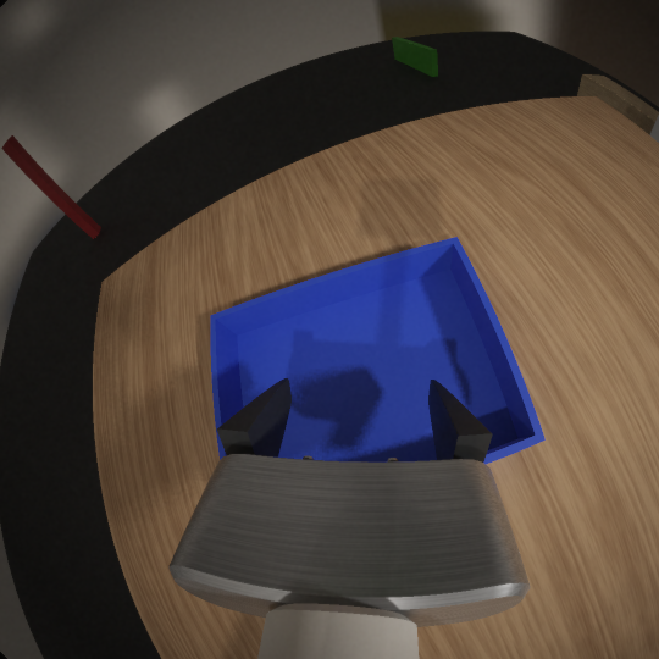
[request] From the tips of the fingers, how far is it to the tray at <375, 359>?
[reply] 2.2 inches
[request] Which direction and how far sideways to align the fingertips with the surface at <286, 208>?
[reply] left: 3.8 inches
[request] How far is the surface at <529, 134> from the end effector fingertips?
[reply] 16.6 inches
